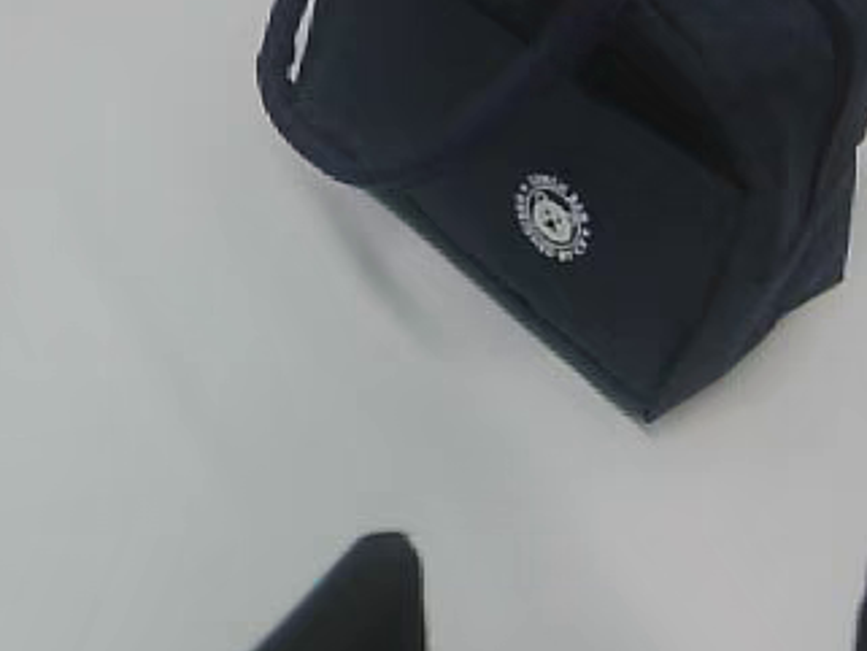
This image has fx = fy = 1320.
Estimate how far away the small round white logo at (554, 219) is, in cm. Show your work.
Actual size ≈ 3.1 cm
Endpoints: (521, 186), (584, 249)
Apparent size = sqrt((584 - 521)^2 + (249 - 186)^2) = 89 px
Depth = focal length * actual size / apparent size = 1320 * 3.1 / 89 = 46.0 cm
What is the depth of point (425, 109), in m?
0.472
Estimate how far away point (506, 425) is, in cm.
49.9
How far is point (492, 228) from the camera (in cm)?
48.4
